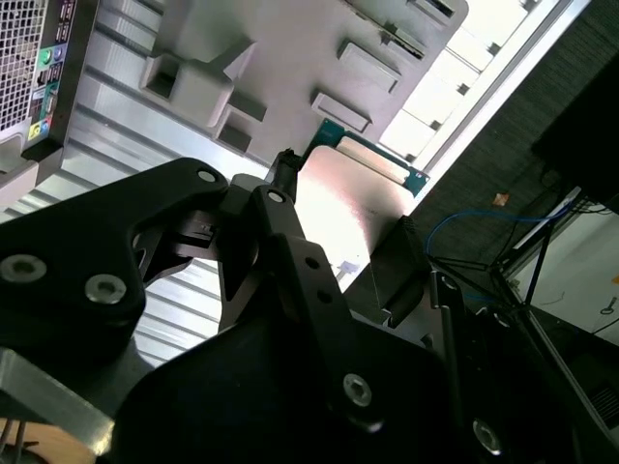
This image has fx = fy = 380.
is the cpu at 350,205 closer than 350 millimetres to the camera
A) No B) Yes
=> B
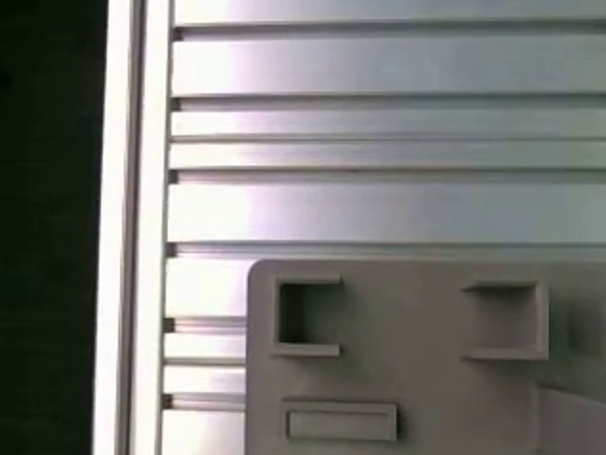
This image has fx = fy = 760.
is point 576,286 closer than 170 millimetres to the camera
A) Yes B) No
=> B
